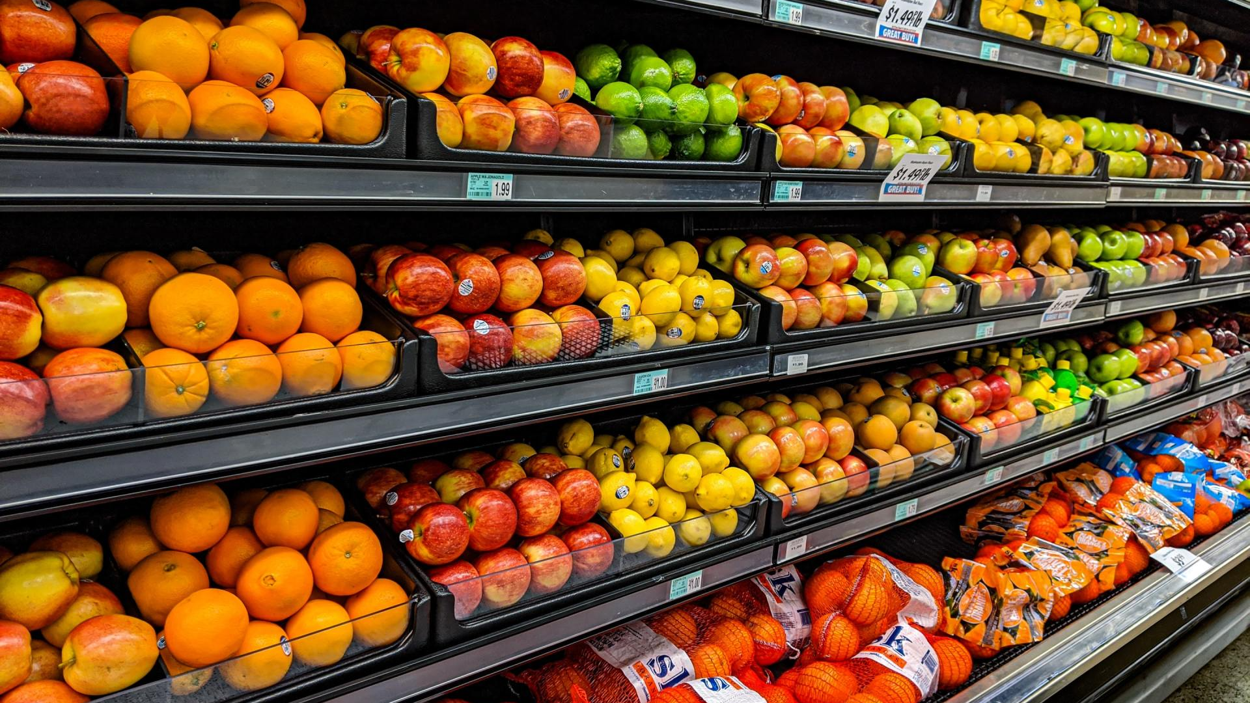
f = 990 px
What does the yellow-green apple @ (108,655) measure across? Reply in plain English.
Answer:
Something like 82 mm.
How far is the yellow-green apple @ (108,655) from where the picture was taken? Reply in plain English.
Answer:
Its depth is about 800 mm.
